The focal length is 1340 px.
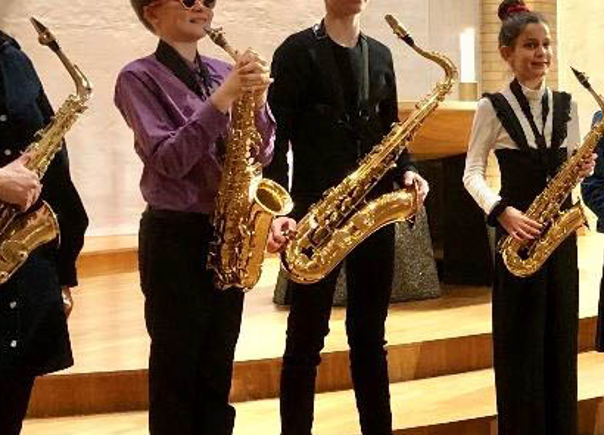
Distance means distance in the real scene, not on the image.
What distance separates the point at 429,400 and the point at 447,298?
153 centimetres

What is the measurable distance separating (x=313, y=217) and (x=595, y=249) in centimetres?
520

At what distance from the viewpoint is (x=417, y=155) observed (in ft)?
21.0

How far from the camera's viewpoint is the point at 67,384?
4.65 meters

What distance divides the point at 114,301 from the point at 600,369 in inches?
89.6

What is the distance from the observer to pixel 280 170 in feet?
12.4

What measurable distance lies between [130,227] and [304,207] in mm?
4071

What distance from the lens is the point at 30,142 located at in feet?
10.2

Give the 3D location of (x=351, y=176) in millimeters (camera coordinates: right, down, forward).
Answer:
(138, -115, 3755)

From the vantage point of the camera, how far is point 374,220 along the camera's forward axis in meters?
3.74

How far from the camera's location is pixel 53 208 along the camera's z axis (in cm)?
318

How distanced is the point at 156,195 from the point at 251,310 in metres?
2.62

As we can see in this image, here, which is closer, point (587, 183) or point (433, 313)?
point (587, 183)

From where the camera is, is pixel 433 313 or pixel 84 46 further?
pixel 84 46

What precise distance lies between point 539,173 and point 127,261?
370 centimetres

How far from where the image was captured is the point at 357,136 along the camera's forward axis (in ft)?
12.6

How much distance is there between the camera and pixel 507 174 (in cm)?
426

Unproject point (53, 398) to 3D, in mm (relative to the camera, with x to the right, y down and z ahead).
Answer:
(-843, 619, 4645)

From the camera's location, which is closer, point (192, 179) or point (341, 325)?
point (192, 179)

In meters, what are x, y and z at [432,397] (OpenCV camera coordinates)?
(0.48, 0.66, 4.90)

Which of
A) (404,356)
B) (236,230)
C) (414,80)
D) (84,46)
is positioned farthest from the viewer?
(414,80)

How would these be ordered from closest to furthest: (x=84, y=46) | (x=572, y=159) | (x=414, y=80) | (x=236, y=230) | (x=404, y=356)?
(x=236, y=230)
(x=572, y=159)
(x=404, y=356)
(x=84, y=46)
(x=414, y=80)

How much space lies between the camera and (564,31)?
9.98 m
